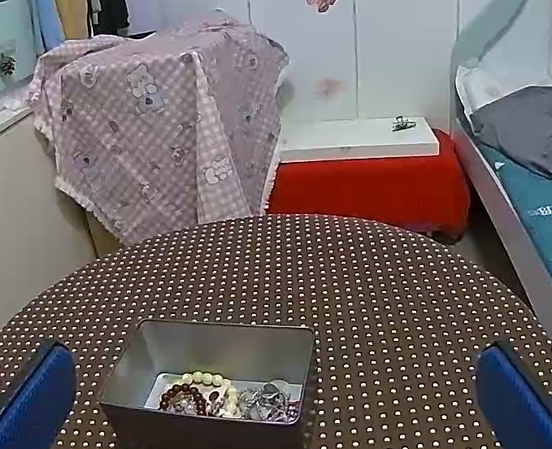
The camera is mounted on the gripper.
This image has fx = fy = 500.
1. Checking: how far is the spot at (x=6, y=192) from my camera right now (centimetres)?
about 108.3 cm
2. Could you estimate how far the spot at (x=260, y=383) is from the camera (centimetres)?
about 40.6 cm
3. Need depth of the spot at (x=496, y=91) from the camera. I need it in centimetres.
about 163.5 cm
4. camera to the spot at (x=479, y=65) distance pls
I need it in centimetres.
about 172.4 cm
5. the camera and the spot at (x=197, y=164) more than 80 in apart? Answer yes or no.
no
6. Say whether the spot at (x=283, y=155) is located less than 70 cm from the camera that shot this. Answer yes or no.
no
